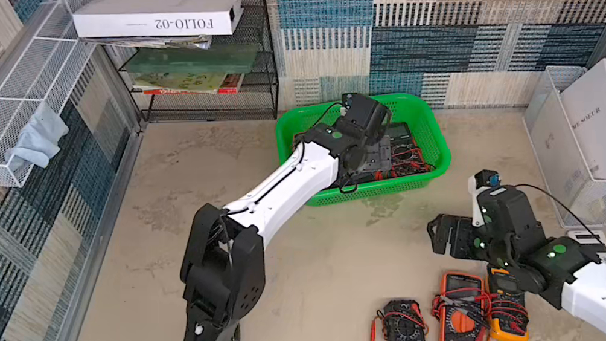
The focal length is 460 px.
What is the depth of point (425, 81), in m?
1.208
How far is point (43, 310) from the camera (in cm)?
87.7
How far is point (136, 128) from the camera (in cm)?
125.6
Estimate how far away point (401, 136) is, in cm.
113.6
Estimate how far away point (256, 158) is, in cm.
115.4
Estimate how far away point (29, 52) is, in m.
0.802
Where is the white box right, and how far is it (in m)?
(600, 103), 0.962 m
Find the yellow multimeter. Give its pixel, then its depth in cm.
(509, 314), 84.2 cm
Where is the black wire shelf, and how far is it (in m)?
(182, 54), 1.015 m
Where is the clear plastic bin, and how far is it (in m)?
(580, 199), 0.950 m
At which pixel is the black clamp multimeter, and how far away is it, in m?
(404, 320), 0.839 m
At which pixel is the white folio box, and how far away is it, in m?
(104, 9), 0.849 m
